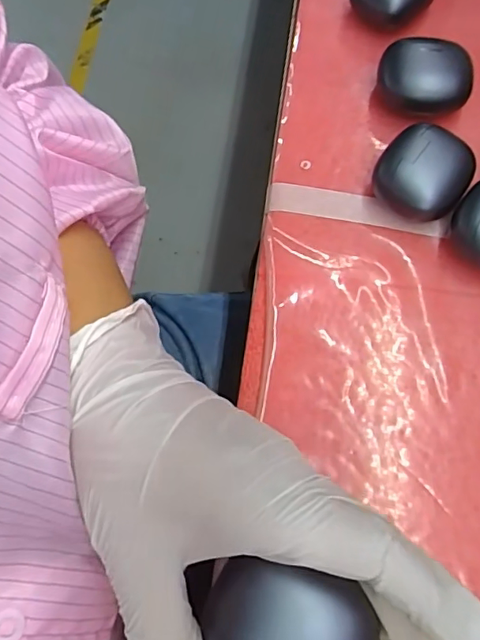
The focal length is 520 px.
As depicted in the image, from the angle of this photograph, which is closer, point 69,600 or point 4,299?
point 4,299

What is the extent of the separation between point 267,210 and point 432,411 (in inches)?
5.91

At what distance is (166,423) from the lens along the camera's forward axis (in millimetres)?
177

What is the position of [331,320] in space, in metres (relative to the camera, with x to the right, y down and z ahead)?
(0.052, 0.000, 0.287)

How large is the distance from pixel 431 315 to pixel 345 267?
0.179 feet

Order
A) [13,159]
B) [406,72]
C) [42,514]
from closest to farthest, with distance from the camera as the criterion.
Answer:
[13,159]
[42,514]
[406,72]

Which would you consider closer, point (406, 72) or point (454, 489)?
point (454, 489)

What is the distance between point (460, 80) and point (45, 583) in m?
0.333

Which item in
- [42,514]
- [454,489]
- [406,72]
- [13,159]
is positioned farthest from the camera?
[406,72]

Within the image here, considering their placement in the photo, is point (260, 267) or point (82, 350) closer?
point (82, 350)

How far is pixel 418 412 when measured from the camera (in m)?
0.269

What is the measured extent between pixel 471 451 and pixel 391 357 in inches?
2.41

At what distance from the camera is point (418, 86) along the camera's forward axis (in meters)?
0.303

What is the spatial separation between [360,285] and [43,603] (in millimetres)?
207

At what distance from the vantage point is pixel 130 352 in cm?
20.1

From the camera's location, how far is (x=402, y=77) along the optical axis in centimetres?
30.2

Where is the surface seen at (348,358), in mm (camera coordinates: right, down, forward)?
(59, 21, 281)

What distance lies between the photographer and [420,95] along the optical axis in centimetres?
30.5

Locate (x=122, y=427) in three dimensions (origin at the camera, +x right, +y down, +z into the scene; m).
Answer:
(-0.038, 0.035, 0.177)

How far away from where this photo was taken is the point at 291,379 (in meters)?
0.280

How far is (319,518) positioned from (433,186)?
0.651 ft

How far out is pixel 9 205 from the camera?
0.155 m

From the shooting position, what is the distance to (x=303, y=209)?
31.0 cm
